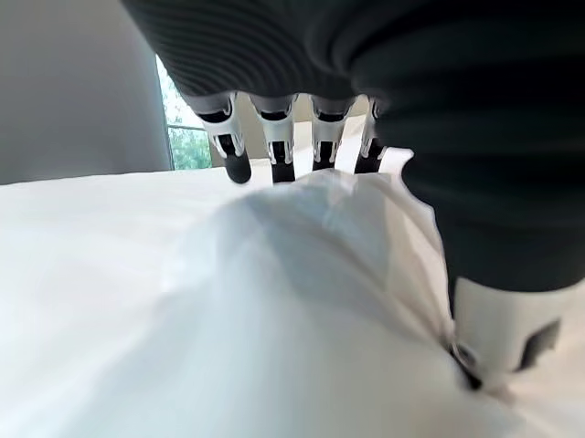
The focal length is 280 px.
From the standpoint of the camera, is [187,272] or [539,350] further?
[187,272]

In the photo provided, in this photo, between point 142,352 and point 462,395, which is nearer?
point 462,395

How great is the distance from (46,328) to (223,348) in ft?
0.40

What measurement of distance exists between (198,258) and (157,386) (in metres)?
0.08

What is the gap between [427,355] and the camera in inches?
3.86

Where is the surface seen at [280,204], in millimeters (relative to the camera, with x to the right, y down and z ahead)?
(-10, -16, 147)

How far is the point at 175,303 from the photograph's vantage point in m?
0.15

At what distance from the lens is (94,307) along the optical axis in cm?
17.1

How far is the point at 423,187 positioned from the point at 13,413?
0.563 feet

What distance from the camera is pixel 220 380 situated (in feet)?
0.32

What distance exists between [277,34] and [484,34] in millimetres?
42

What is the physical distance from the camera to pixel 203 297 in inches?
5.45

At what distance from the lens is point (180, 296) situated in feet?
0.50

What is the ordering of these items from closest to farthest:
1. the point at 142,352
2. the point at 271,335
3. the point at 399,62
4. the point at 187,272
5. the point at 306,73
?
1. the point at 399,62
2. the point at 306,73
3. the point at 271,335
4. the point at 142,352
5. the point at 187,272

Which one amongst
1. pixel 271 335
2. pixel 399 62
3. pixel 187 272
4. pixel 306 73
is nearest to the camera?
pixel 399 62

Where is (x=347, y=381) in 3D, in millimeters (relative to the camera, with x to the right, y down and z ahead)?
(15, 46, 90)

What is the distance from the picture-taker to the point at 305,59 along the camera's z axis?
0.07m

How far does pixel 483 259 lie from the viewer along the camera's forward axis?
6.3 centimetres

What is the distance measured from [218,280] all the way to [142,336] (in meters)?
0.04

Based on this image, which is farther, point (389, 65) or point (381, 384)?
point (381, 384)

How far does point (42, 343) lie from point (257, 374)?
13.1 centimetres

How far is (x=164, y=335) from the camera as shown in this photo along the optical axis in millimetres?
130

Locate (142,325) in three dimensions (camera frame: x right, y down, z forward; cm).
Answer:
(-7.9, 4.5, 14.4)
